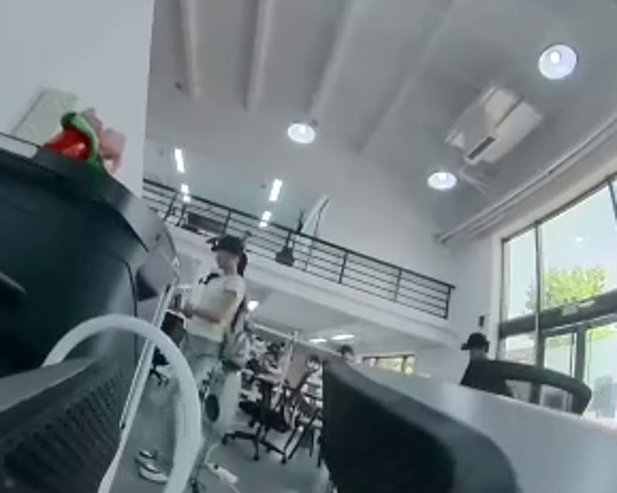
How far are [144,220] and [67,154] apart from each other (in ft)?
0.61

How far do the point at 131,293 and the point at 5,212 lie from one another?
270mm

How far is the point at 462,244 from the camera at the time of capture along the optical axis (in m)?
7.66

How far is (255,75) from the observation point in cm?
616.0

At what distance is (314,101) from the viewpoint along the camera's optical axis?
6.42m

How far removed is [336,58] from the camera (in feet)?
17.58

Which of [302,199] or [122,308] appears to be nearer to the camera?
[122,308]

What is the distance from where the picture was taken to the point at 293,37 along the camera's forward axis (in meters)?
5.26

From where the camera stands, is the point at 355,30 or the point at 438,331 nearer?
the point at 355,30

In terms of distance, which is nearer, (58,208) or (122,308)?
(58,208)

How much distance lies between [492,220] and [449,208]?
1541mm

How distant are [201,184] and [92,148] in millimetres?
7459

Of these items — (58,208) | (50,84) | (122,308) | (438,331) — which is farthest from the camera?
(438,331)

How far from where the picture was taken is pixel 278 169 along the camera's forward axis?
7334mm

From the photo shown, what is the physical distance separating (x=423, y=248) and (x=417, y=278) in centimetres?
72.8

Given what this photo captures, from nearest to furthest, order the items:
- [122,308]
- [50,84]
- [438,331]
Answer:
[122,308]
[50,84]
[438,331]

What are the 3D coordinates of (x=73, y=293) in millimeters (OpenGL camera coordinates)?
(-359, -85, -416)

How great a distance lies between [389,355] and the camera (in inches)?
349.14

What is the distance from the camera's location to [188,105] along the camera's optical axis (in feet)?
23.30

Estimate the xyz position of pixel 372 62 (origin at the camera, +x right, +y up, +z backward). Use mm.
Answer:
(1293, 3214, -5387)

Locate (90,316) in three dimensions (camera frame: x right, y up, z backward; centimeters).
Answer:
(-33.5, -12.4, -43.2)

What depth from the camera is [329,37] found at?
5.14m

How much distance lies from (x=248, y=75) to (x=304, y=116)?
1.54 meters
